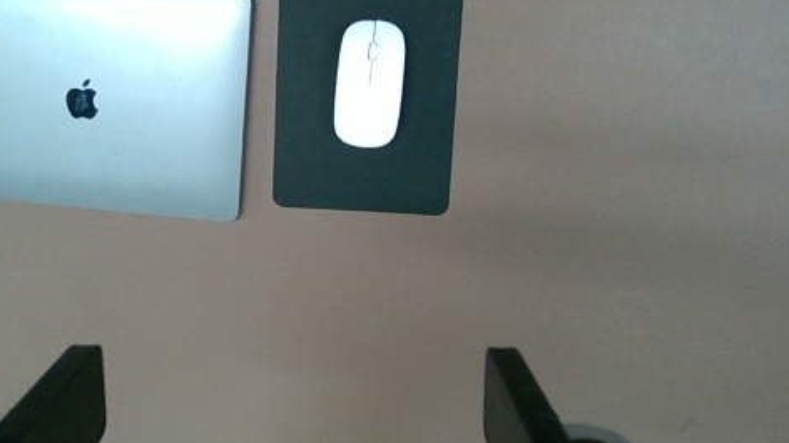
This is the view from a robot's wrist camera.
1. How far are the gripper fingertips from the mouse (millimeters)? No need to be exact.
421 mm
